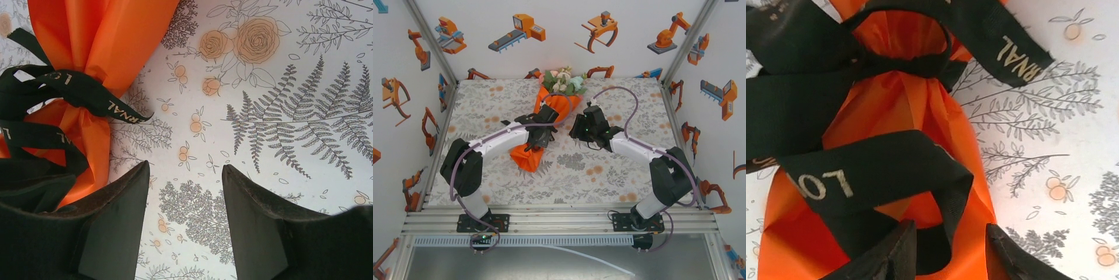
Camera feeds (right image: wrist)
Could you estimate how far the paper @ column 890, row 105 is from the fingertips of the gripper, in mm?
about 60 mm

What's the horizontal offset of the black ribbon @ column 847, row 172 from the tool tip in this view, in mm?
34 mm to the left

